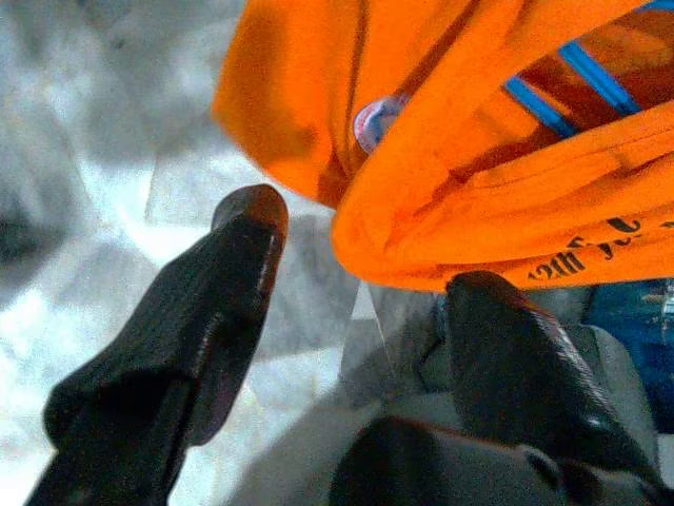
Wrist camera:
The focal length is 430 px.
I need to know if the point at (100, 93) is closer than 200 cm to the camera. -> Yes
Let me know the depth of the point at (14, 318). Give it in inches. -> 25.0
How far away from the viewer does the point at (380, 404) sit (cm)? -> 102.4
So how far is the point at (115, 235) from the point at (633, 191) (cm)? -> 76.1
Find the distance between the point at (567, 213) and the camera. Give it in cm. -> 19.1
